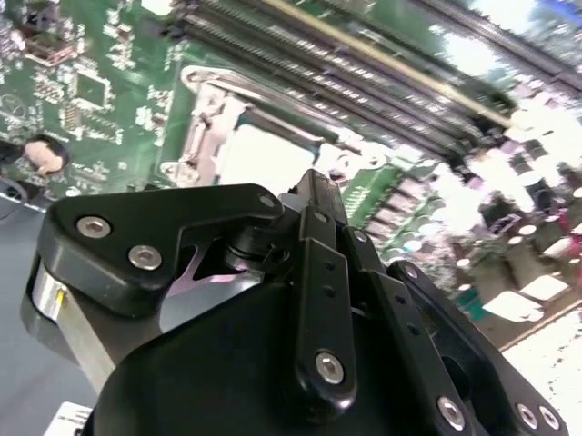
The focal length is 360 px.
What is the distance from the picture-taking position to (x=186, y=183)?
19.7 cm

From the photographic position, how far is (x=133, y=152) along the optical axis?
0.196m

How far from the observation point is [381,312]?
90 mm

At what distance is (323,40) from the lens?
145 millimetres

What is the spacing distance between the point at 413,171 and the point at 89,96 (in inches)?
6.55

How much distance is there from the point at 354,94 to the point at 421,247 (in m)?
0.102

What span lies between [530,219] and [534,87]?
68 mm

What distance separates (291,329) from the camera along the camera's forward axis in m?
0.073

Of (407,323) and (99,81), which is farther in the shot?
(99,81)

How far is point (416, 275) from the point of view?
0.123m

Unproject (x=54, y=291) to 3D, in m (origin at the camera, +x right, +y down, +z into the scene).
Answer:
(-0.049, 0.016, 0.074)

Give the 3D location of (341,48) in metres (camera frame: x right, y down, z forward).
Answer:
(0.021, -0.068, 0.146)

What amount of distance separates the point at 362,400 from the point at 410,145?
5.10 inches

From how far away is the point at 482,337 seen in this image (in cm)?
10.4

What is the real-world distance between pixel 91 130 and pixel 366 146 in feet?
0.474

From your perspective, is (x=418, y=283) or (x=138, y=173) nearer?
(x=418, y=283)

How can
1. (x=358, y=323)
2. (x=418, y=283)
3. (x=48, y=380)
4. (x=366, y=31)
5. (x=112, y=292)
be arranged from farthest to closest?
(x=48, y=380) → (x=366, y=31) → (x=418, y=283) → (x=358, y=323) → (x=112, y=292)

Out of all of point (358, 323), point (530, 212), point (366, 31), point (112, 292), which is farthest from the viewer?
point (530, 212)

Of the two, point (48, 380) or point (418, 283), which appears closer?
point (418, 283)

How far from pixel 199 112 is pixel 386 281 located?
119 millimetres

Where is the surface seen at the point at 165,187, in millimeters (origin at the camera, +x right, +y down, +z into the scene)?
(-72, -16, 208)

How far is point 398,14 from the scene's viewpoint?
0.138 meters

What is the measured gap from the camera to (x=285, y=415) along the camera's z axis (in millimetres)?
61
